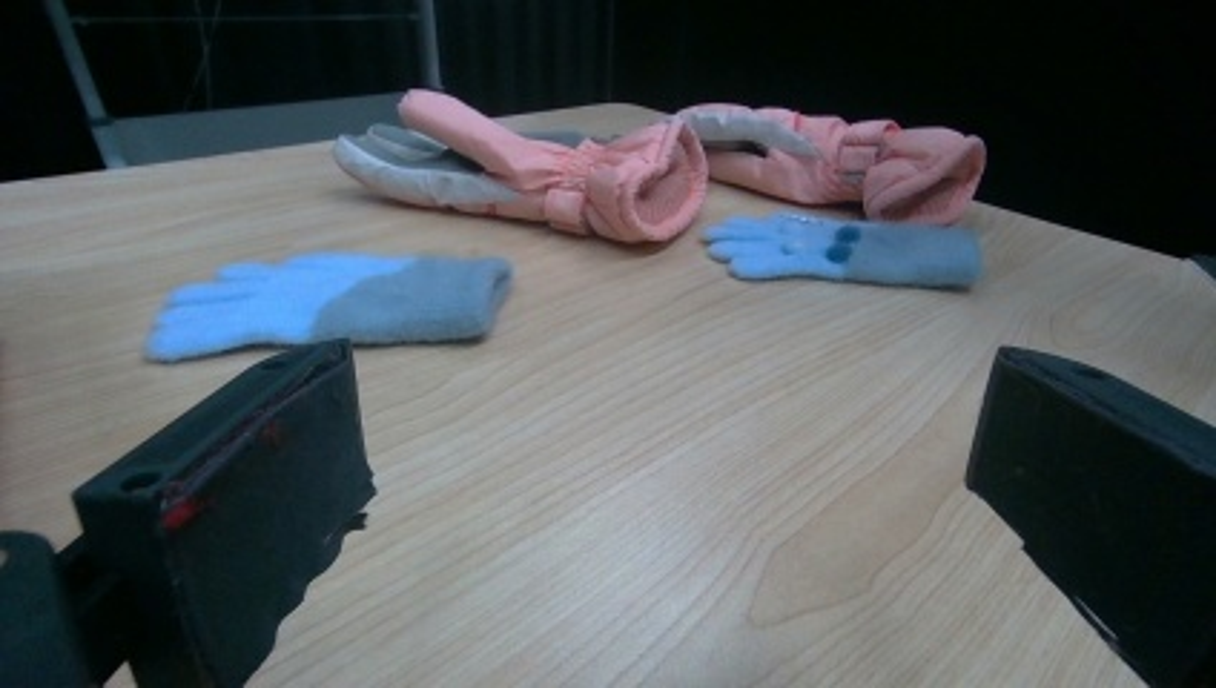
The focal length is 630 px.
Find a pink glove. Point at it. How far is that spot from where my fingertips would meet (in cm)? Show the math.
Where the fingertips would meet: pixel (661, 385), depth ≈ 11.4 cm
Pink glove: pixel (815, 161), depth ≈ 37.9 cm
Forward = object depth − fingertip depth = 37.9 − 11.4 = 26.5 cm
Right of the fingertips ≈ 11.7 cm
Down from the fingertips ≈ -11.9 cm
Distance = √(forward² + right² + down²) = √(26.5² + 11.7² + (-11.9)²) = 31.3 cm
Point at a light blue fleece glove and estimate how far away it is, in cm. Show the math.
Location: (787, 245)
Opposite edges: (709, 244), (978, 255)
Size in pixels = √((978 − 709)² + (255 − 244)²) = 269 px
Actual size ≈ 12.8 cm
Depth = focal length × actual size ÷ size in pixels = 630 × 12.8 ÷ 269 = 30.0 cm
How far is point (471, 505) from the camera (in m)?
0.17
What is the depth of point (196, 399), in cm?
20.4
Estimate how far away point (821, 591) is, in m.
0.15
